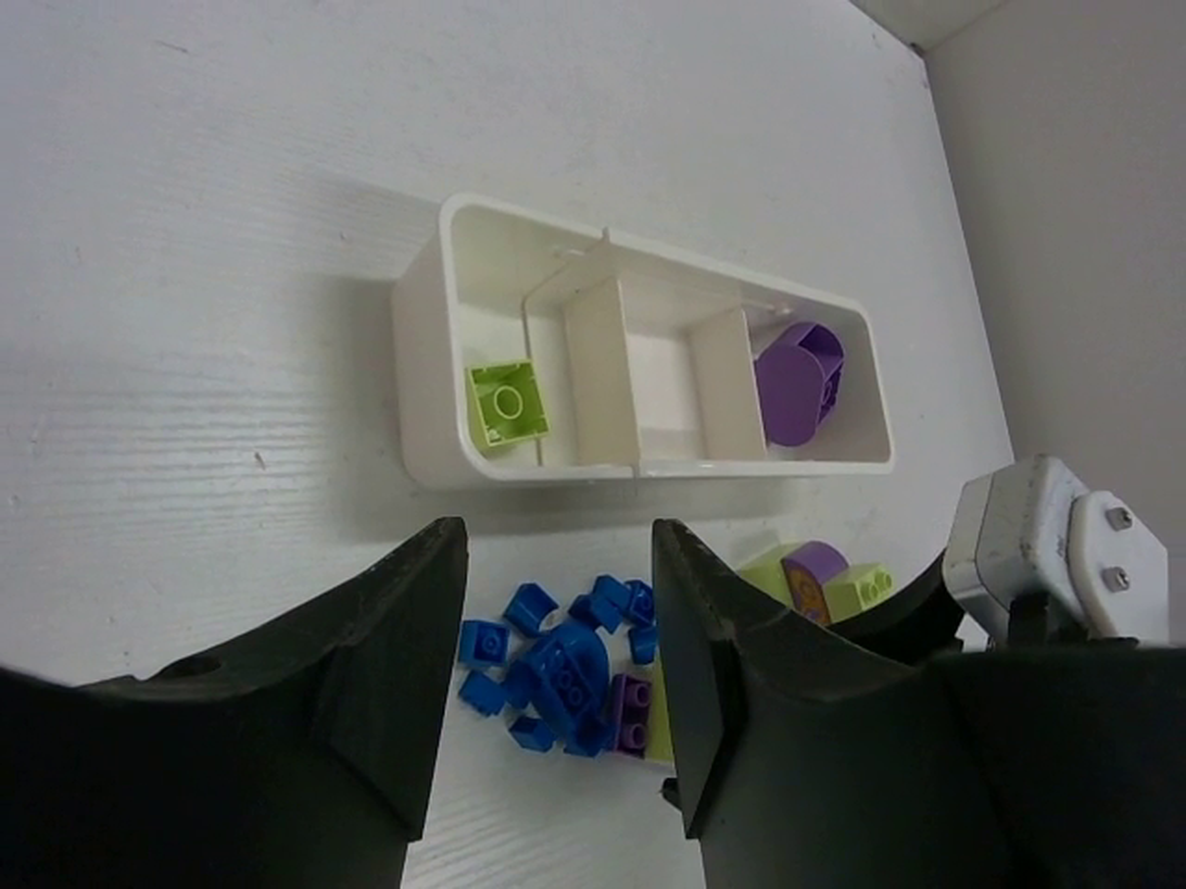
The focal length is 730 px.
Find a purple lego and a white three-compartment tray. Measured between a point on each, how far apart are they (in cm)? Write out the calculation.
Purple lego: at (801, 365), depth ≈ 37.8 cm
White three-compartment tray: at (627, 360), depth ≈ 30.2 cm
Gap across the image ≈ 9.4 cm
Depth gap = 37.8 − 30.2 = 7.6 cm
Distance = √(gap across the image² + depth gap²) = √(9.4² + 7.6²) = 12.1 cm
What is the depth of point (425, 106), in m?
0.312
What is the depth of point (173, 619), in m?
0.214
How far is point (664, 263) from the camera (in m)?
0.306
